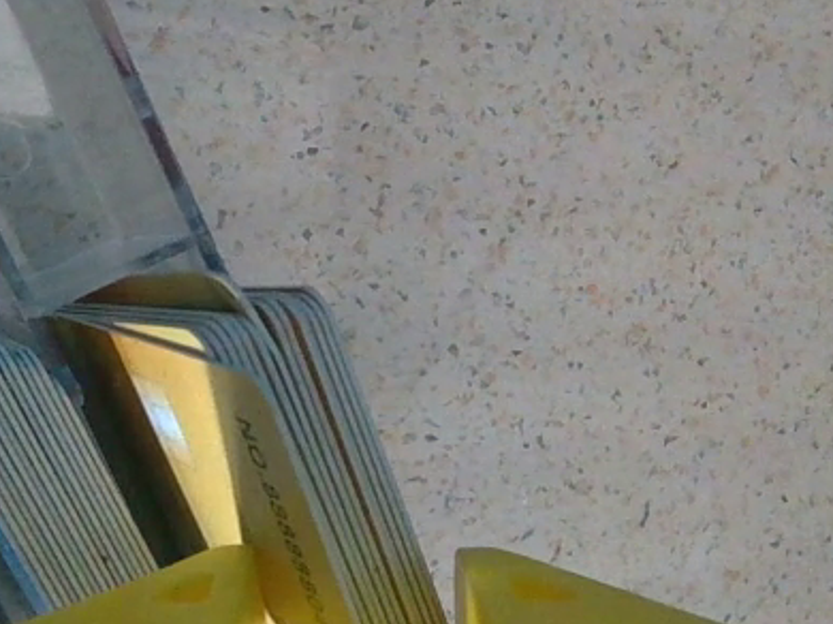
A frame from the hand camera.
In this photo, the way the credit cards at x=280, y=484 must go, left or right, to reach the tray at x=24, y=35 is left.
depth from camera, the credit cards at x=280, y=484 vs the tray at x=24, y=35: closer
the on-screen vertical direction for getting the credit cards at x=280, y=484 to the tray at x=24, y=35 is up
